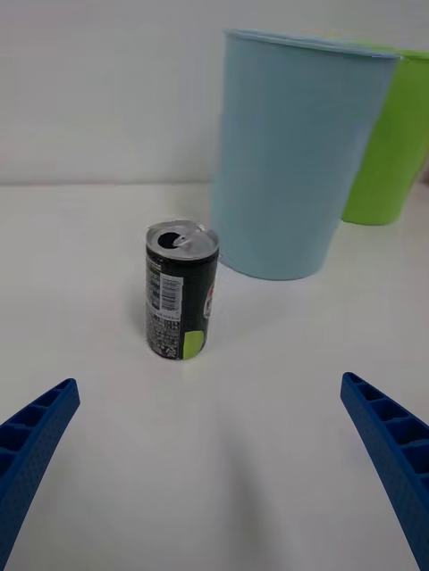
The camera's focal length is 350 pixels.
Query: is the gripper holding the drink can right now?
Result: no, the can is standing on its own away from the gripper fingers.
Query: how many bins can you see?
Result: two bins
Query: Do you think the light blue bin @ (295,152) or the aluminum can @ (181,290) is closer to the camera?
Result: the aluminum can
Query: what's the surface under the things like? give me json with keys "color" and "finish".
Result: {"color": "white", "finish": "smooth"}
